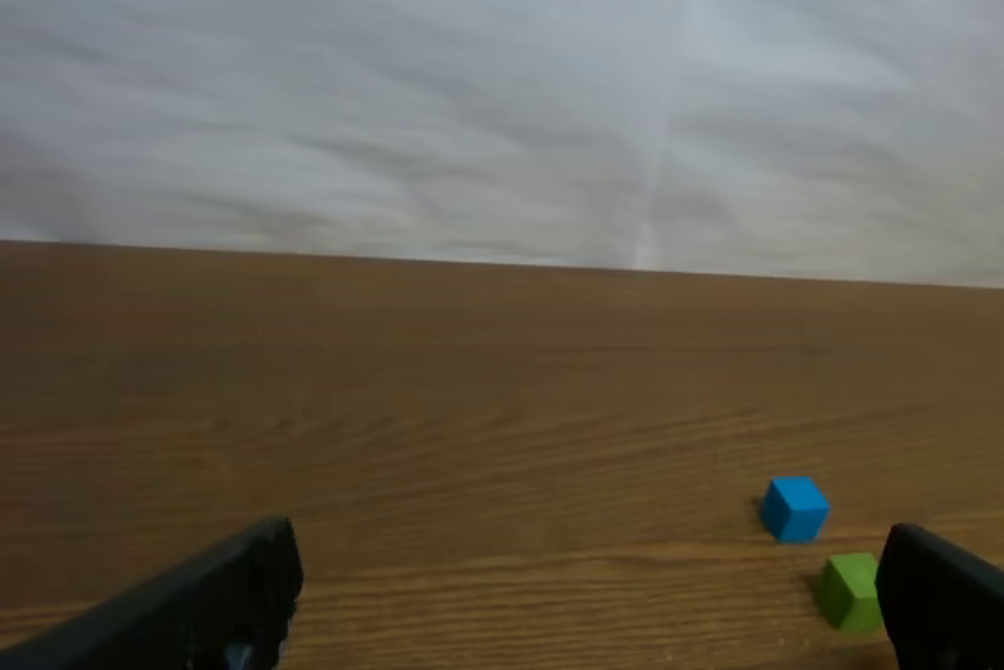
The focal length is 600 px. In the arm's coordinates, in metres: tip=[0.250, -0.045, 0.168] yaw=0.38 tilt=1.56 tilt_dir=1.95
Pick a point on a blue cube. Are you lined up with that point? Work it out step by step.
Blue cube: at (794, 507)
Going straight down, the gripper lands: below the picture
Offset right in the picture ≈ 0.135 m
Offset up in the picture ≈ 0.200 m
Picture right, in the arm's axes = (cos(yaw), sin(yaw)) = (cos(0.38), sin(0.38)) = (0.929, 0.371)
Picture up, in the arm's axes = (-sin(yaw), cos(yaw)) = (-0.371, 0.929)
Move = offset right × picture right + offset up × picture up = 0.135 × (0.929, 0.371) + 0.200 × (-0.371, 0.929) = (0.051, 0.236) m
Target = tip + move = (0.250, -0.045) + (0.051, 0.236) = (0.301, 0.191) m
Distance to move = √(0.051² + 0.236²) = 0.241 m
Lined up (within 0.02 m)? 0.241 ≥ 0.02, so no
